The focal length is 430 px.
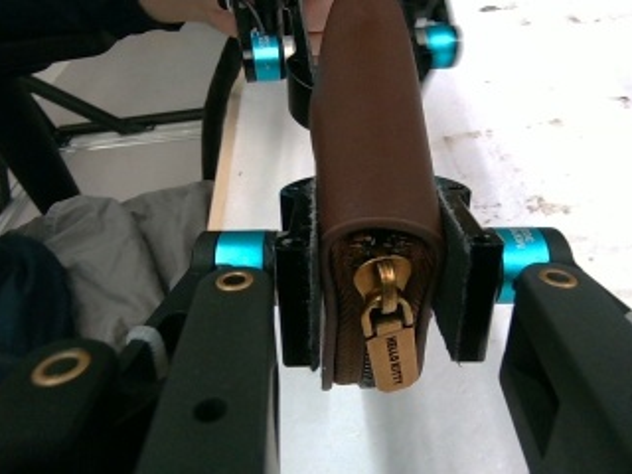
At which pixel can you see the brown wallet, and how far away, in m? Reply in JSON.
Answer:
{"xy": [374, 129], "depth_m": 0.101}

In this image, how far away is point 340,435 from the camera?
0.16 metres

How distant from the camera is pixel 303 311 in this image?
0.09 meters

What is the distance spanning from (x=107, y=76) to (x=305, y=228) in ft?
5.82

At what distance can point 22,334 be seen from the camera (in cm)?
25.7

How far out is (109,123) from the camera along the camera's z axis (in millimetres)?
1288

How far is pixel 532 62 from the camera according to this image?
306 mm

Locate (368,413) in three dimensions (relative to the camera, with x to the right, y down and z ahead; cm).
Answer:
(2.1, 6.9, 16.6)

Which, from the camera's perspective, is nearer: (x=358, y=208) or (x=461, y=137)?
(x=358, y=208)

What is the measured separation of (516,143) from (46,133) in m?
0.44

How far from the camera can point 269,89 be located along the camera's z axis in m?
0.34

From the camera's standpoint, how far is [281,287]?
3.37 inches

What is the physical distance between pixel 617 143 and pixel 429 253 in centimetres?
21.7

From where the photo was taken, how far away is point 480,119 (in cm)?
27.2

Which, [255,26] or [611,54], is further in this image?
[611,54]

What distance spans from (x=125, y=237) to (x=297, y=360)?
0.30 m

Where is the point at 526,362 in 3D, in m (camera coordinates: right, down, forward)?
(0.038, 0.023, 0.075)

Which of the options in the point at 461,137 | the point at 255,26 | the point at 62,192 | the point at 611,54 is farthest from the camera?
the point at 62,192
